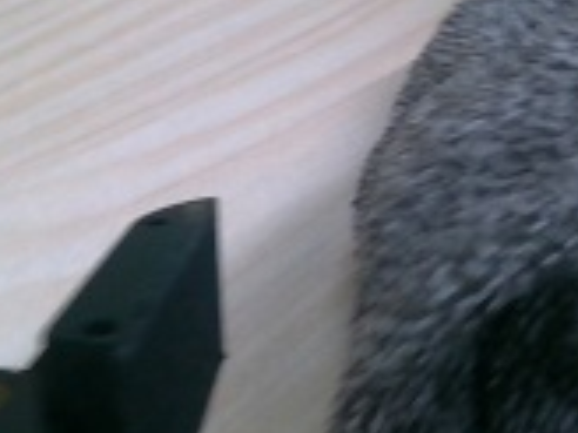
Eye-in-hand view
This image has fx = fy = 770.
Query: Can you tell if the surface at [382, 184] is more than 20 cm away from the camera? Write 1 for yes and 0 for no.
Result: 0
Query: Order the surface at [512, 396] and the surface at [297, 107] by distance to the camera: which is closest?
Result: It looks like the surface at [512, 396] is nearer.
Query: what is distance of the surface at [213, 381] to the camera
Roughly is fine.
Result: 10 cm or so.
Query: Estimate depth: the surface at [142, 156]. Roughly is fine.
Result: The surface at [142, 156] sits about 18 cm away.
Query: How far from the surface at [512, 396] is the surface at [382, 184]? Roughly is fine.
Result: They're about 4 cm apart.
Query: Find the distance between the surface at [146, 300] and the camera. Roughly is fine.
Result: It's 8 cm away.
